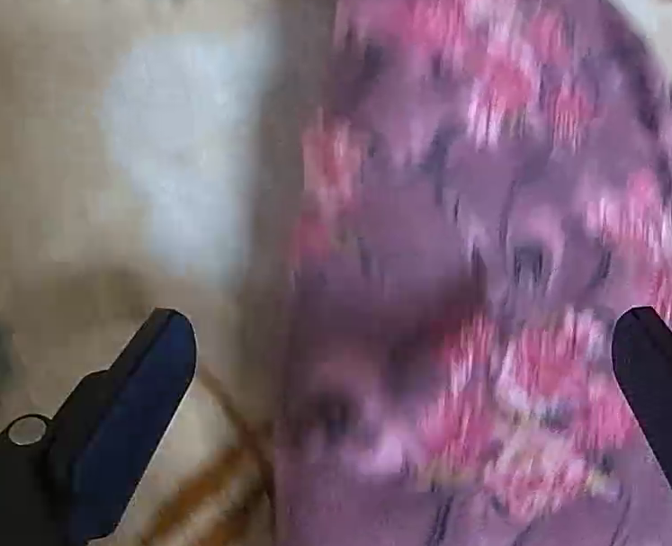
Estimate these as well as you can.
> please estimate depth for pixel (545,535)
It's 13.8 cm away.
> Tell me the distance from the viewpoint to the purple flowered cloth seen at (485,291). Not visible? Then just say "not visible".
About 13.7 cm from the camera.
> Distance between pixel (203,380) and pixel (631,446) please
Roughly 13.1 cm.
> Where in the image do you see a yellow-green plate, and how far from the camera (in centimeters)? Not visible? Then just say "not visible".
not visible
